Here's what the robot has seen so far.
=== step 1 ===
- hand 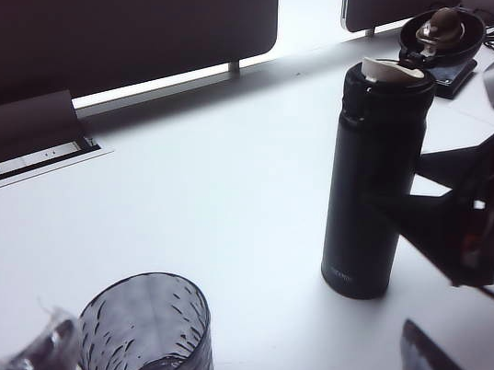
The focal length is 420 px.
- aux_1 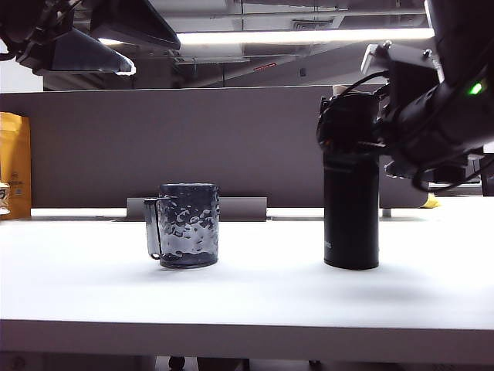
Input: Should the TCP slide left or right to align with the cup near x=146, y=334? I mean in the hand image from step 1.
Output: left
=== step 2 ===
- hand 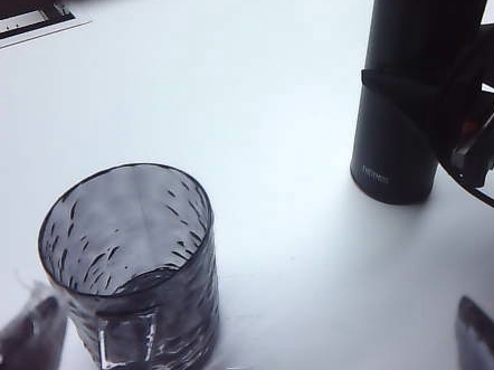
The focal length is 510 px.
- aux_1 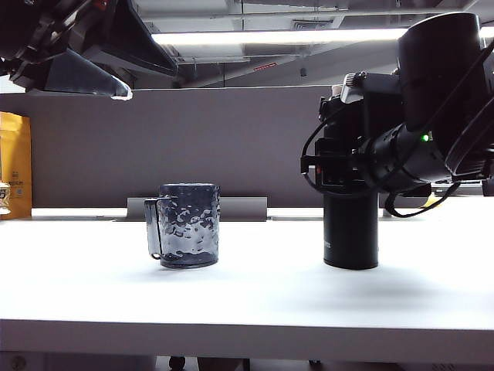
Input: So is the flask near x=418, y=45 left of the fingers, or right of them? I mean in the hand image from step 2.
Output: right
